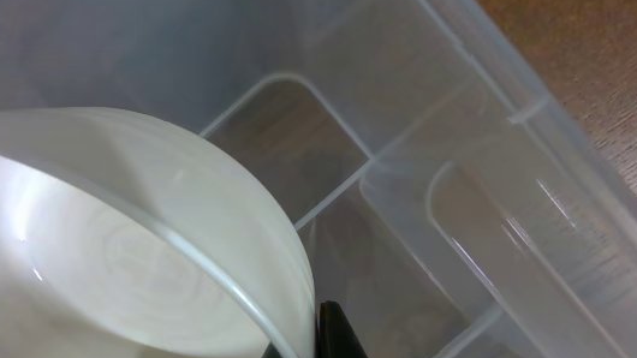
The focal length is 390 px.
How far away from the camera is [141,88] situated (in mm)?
206

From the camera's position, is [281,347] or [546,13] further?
[546,13]

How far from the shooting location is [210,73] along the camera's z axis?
0.20 m

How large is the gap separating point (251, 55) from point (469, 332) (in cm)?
18.7

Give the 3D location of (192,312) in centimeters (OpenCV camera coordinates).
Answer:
(-4.2, 4.5, 13.1)

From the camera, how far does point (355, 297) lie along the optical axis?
20.8 cm

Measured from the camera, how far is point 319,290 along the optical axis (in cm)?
20.8

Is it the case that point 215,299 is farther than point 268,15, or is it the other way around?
point 268,15

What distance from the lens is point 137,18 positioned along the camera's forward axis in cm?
20.5

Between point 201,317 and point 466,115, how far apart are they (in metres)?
0.16

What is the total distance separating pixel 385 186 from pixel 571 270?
11.0cm

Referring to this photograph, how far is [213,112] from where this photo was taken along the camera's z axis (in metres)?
0.21

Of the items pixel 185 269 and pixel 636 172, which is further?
pixel 636 172

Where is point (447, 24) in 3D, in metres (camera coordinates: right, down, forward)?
(0.067, -0.080, 0.203)

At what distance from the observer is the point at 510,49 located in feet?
0.67

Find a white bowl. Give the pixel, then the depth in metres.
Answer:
(113, 281), 0.129 metres

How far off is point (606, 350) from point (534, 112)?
0.13 m

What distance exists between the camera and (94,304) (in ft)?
0.43
